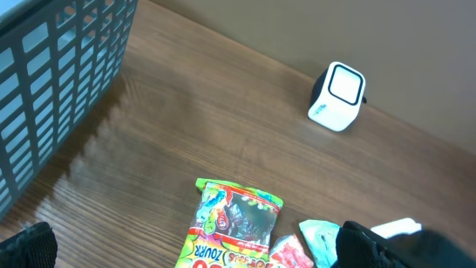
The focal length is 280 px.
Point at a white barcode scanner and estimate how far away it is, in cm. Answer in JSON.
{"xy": [337, 93], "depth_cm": 58.3}
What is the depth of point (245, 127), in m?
0.545
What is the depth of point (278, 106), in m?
0.609
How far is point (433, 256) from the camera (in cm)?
17.9
